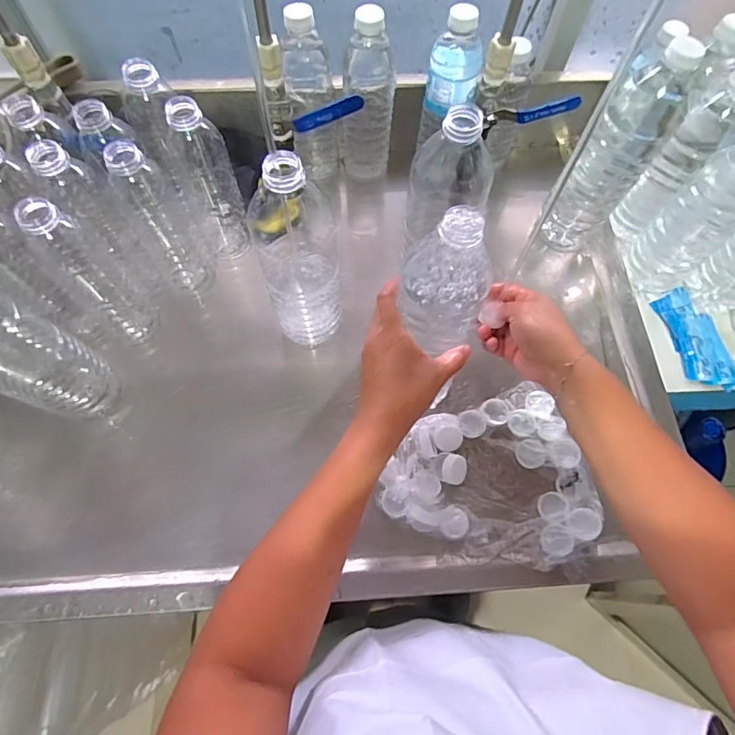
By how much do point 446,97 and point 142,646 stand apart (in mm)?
1118

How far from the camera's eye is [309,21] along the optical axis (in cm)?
51.0

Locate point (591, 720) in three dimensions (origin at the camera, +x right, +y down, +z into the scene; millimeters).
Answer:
(118, 186, 249)

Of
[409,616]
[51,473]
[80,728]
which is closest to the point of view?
[51,473]

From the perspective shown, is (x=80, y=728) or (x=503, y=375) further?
(x=80, y=728)

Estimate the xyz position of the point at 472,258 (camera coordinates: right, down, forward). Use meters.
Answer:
(0.081, -0.084, 0.362)

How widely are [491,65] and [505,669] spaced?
22.36 inches

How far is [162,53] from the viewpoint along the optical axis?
2.117 feet

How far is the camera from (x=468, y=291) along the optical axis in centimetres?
37.3

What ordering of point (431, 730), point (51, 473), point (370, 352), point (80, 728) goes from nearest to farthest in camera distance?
point (431, 730)
point (370, 352)
point (51, 473)
point (80, 728)

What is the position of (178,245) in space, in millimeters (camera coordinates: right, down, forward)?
(-233, -151, 581)

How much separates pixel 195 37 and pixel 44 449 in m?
0.565

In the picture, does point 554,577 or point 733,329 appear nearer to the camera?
point 554,577

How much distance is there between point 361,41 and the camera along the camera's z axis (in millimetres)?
529

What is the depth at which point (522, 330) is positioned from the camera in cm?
42.6

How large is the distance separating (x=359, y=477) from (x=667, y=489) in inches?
9.07

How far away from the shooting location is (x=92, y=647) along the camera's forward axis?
29.13 inches

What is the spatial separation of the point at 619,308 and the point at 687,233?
11.1 cm

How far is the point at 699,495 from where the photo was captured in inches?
13.31

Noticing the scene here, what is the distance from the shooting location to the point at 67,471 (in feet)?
1.825

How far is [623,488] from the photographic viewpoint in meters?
0.374

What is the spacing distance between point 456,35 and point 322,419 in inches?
17.92

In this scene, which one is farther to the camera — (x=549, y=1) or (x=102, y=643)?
(x=102, y=643)
